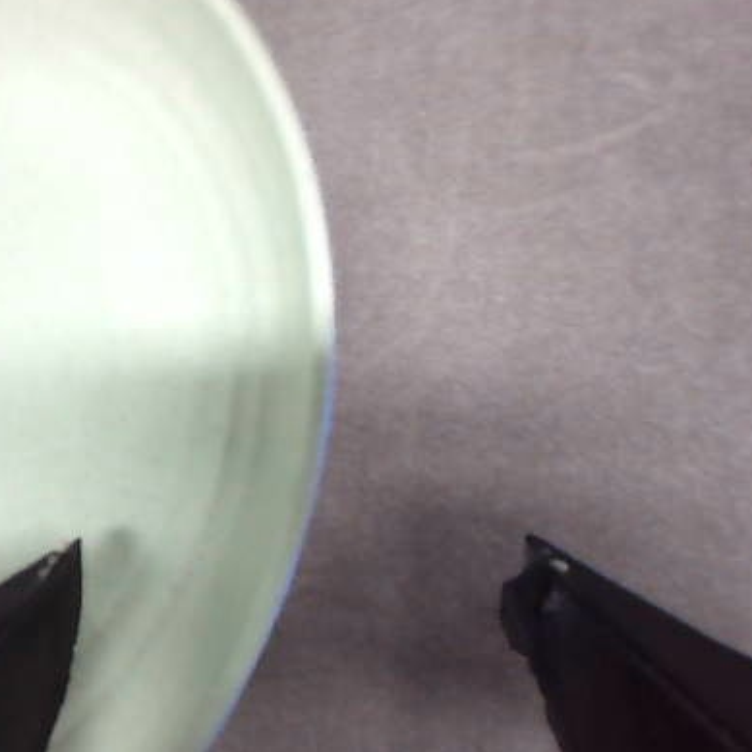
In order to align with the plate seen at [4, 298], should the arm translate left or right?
Left
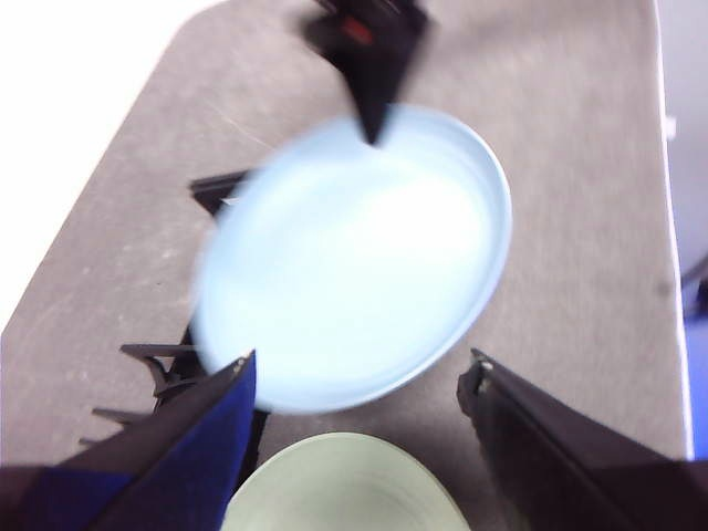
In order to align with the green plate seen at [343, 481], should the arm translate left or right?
Left
